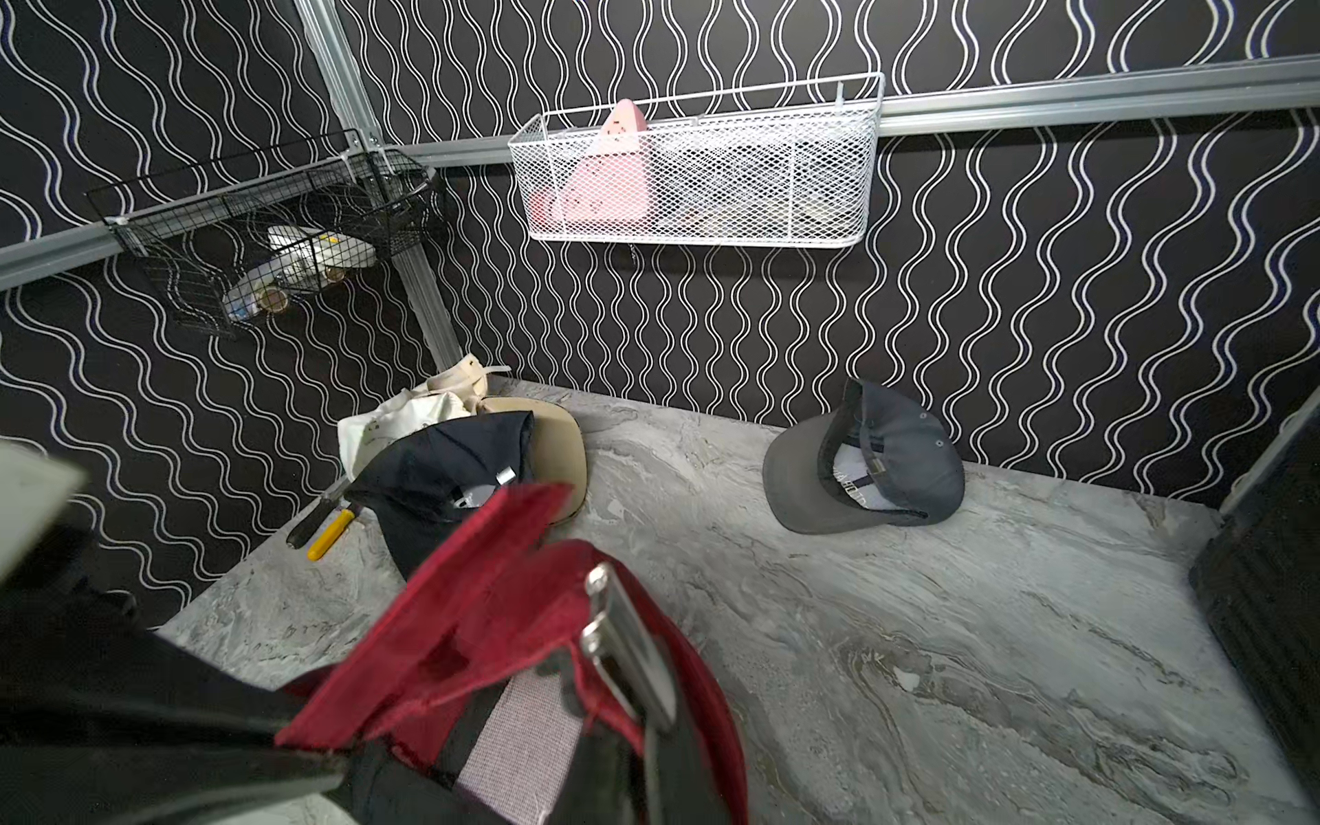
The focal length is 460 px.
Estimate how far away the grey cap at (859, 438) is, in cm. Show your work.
True span ≈ 18.7 cm
Edges: (854, 380), (867, 526)
Span in pixels = √((867 - 854)² + (526 - 380)²) = 147 px
Distance = focal length × true span / span in pixels = 460 × 18.7 / 147 = 58.5 cm
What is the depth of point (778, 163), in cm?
46.2
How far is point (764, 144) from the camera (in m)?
0.46
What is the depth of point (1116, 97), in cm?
41.5
